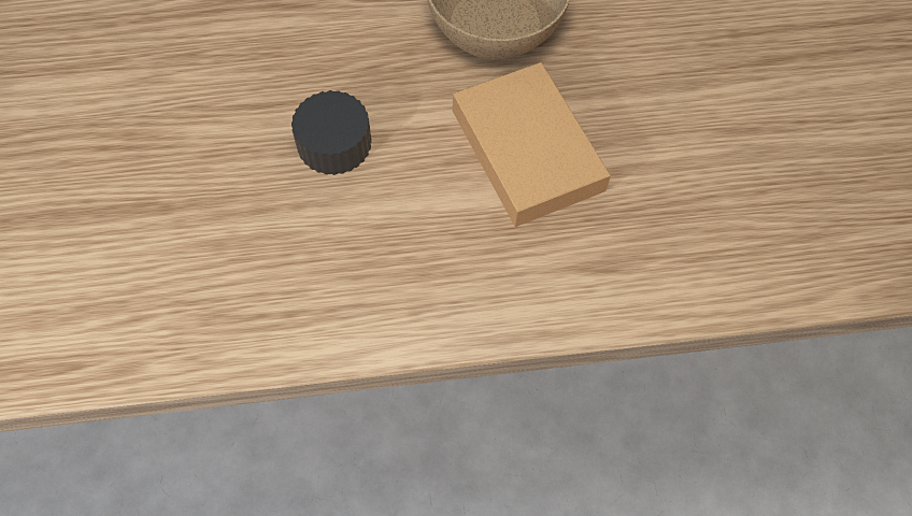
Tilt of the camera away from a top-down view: 26°
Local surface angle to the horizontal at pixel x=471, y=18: 0°
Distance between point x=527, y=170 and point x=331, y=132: 147 mm
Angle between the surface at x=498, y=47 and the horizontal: 79°
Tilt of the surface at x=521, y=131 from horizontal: 0°
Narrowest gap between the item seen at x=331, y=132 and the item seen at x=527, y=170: 67 mm
